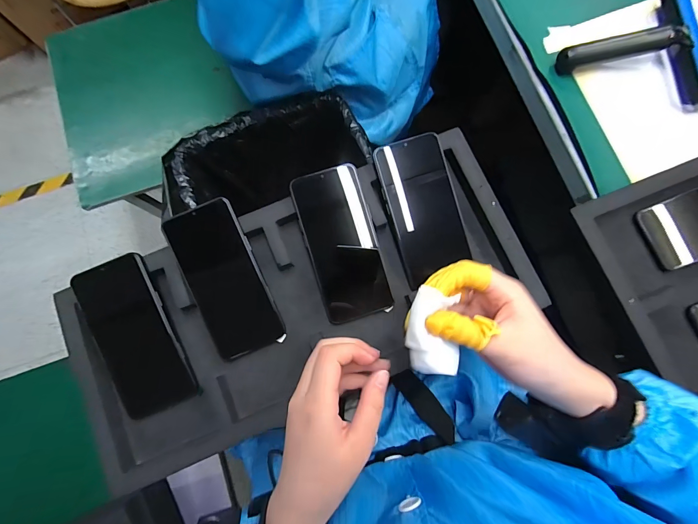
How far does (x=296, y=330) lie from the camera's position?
38.1 cm

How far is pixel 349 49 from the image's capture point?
20.86 inches

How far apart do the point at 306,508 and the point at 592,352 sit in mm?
1061

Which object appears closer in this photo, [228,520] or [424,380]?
[228,520]

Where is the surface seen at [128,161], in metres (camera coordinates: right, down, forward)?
(-0.444, -0.202, 0.684)

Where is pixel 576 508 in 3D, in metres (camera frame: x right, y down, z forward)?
(0.162, 0.176, 0.243)

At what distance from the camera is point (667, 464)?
24.1 cm

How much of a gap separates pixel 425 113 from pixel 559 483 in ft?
3.19

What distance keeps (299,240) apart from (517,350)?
0.821 feet

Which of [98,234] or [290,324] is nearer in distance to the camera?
[290,324]

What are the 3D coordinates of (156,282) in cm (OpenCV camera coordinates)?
(-21.5, 2.3, 38.0)

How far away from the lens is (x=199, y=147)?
567mm

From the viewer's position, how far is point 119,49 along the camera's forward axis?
0.74 meters

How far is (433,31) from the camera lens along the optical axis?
23.93 inches

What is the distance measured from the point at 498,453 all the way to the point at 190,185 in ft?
1.83

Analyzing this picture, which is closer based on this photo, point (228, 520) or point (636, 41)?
point (228, 520)

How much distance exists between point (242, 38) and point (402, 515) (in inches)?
18.45

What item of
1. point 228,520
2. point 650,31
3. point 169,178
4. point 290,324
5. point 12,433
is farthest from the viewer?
point 12,433

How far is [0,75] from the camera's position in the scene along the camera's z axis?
1224 millimetres

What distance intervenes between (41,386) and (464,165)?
2.722 feet

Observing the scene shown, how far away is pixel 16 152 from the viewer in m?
1.27

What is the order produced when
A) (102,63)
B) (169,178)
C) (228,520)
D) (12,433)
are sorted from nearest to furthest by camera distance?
(228,520) < (169,178) < (12,433) < (102,63)

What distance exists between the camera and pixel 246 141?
0.61 metres
